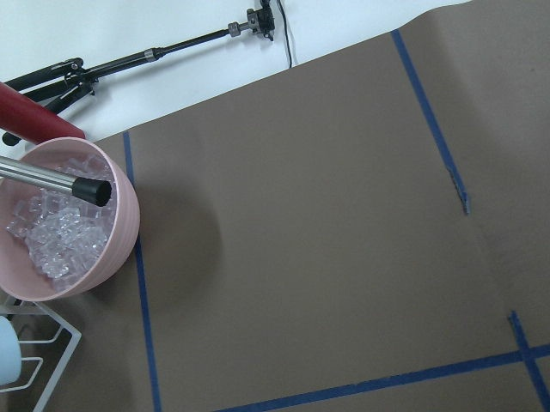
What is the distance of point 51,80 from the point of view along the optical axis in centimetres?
74.3

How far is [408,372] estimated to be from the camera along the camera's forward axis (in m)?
0.403

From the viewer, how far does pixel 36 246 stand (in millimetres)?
498

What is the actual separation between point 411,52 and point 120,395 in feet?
1.806

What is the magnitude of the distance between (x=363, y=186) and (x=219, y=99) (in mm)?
238

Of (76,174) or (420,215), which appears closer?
(420,215)

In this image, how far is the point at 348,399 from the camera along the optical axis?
413 mm

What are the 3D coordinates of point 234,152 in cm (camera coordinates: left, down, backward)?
(5.4, -7.4, -52.7)

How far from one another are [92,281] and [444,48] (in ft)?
1.620

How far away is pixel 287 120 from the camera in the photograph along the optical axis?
0.517 metres

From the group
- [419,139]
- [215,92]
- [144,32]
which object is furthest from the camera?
[144,32]

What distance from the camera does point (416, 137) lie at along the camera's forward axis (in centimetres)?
46.3

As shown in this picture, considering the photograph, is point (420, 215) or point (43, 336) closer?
point (420, 215)

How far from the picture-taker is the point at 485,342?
39.0 centimetres

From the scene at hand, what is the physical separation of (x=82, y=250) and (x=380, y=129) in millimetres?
385

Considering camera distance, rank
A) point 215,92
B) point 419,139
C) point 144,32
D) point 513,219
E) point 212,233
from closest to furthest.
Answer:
point 513,219, point 419,139, point 212,233, point 215,92, point 144,32

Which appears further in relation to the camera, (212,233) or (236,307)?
(212,233)

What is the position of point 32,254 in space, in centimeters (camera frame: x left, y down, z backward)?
(30.5, 5.8, -50.0)

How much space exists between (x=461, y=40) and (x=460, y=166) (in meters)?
0.161

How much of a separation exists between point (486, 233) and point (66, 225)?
0.482 m

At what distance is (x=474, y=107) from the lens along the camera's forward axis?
0.452 metres

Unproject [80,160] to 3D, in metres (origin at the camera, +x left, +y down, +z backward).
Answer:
(0.250, -0.062, -0.513)

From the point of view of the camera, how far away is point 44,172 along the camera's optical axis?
476mm
